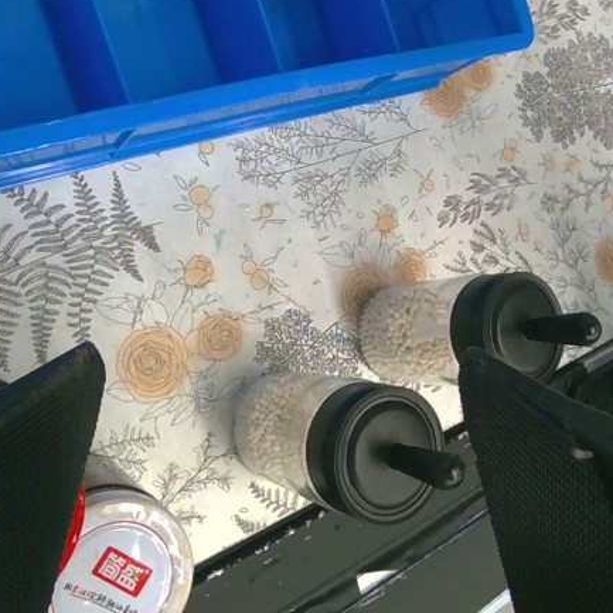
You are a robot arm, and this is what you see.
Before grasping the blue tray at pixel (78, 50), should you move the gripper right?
No
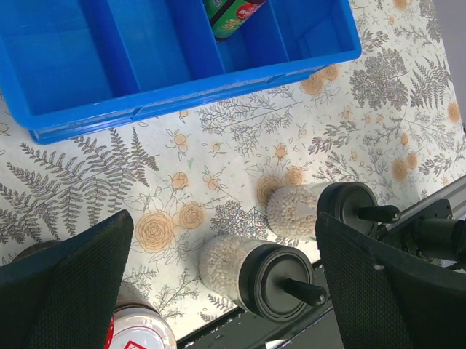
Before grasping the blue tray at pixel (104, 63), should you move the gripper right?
No
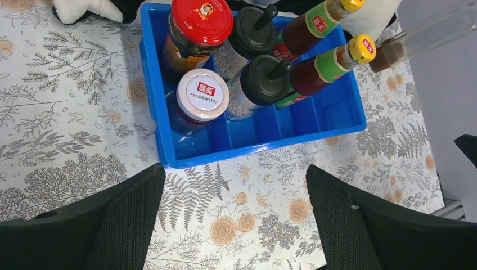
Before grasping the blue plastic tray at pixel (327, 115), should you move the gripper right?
Yes
